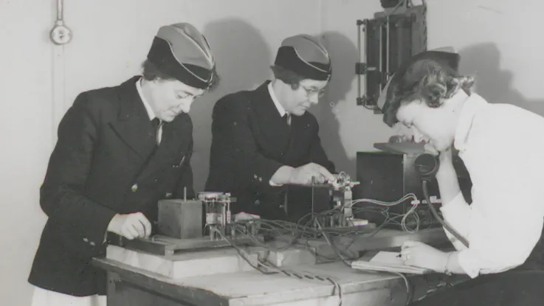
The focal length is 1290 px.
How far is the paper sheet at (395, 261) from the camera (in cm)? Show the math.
Endpoints: (350, 264), (432, 271)
Real span ≈ 25.7 cm
Span in the image = sqrt((432 - 350)^2 + (271 - 264)^2) = 82 px
Distance from the camera = focal length * real span / span in the image = 1290 * 25.7 / 82 = 404.3 cm
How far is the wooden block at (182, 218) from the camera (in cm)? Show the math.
Endpoints: (156, 222), (202, 222)
Real span ≈ 15.1 cm
Span in the image = 202 - 156 = 46 px
Distance from the camera = focal length * real span / span in the image = 1290 * 15.1 / 46 = 423.5 cm
